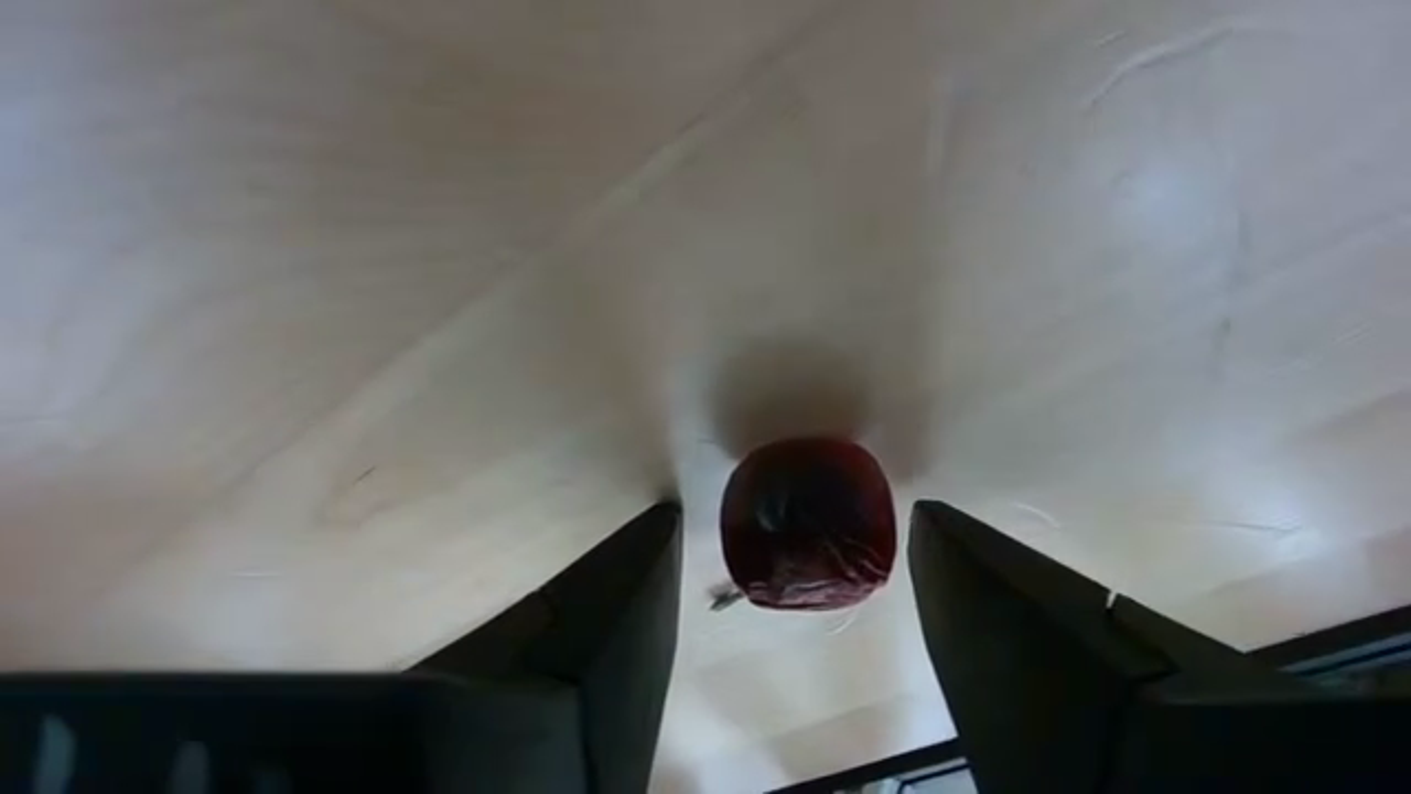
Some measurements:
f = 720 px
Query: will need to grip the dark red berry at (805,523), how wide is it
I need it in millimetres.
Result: 23 millimetres
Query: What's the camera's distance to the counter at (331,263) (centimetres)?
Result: 7.3 centimetres
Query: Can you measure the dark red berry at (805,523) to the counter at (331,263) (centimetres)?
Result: 6.1 centimetres
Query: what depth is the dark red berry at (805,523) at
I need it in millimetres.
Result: 89 millimetres
